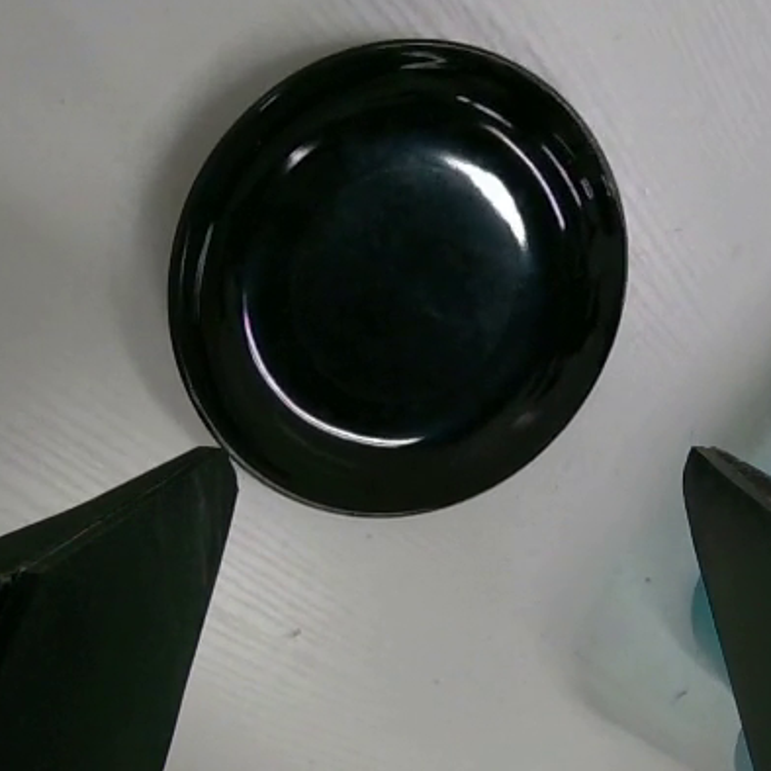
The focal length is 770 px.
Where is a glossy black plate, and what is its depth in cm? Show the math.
Position in the image: (398, 261)
Edges: (398, 42), (398, 513)
Size in the image = 513 - 42 = 471 px
True size ≈ 14.6 cm
Distance from the camera = focal length × true size / size in the image = 770 × 14.6 / 471 = 23.9 cm
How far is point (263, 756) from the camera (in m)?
0.291
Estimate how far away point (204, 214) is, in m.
0.200
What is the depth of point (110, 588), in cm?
10.3
